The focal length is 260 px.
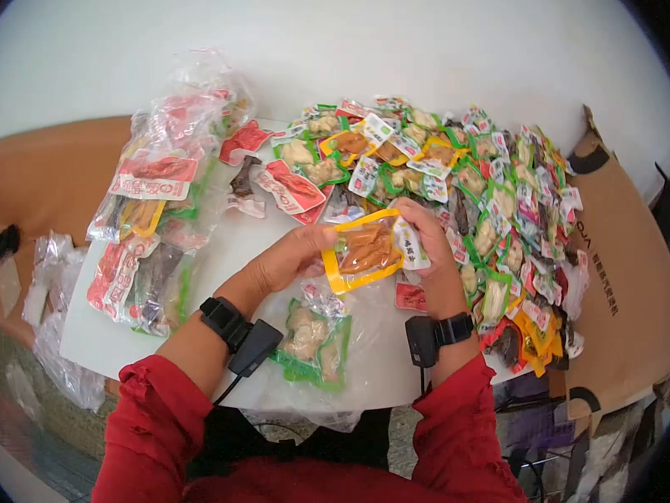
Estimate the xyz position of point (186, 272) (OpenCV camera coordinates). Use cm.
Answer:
(-18.8, 2.7, 28.7)

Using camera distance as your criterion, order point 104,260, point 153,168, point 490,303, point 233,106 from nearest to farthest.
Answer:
1. point 104,260
2. point 153,168
3. point 490,303
4. point 233,106

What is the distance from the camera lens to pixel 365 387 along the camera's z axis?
286 mm

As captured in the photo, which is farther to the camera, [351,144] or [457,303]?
[351,144]

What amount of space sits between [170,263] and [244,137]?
1.070 ft

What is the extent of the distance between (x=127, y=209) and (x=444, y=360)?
1.561ft

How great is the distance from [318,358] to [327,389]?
44 millimetres

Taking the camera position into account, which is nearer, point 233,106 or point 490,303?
point 490,303

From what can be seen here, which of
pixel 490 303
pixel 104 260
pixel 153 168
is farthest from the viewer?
pixel 490 303

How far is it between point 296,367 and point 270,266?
0.409 ft

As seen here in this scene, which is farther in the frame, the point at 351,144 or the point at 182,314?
the point at 351,144

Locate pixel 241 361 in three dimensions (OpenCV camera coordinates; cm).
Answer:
(-10.1, 12.2, 25.2)

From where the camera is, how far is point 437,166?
1.493ft

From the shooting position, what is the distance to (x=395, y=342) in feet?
1.155

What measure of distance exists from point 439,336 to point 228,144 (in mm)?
516

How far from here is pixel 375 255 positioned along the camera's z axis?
12.01 inches

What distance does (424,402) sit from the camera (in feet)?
0.941

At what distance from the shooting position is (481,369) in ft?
0.922

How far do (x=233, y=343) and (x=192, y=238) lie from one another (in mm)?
148

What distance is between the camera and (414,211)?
31.4 centimetres

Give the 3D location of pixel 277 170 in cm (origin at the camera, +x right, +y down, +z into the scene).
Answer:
(-10.5, -14.9, 45.0)

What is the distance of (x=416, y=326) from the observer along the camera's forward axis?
315 millimetres

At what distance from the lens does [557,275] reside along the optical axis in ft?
1.563
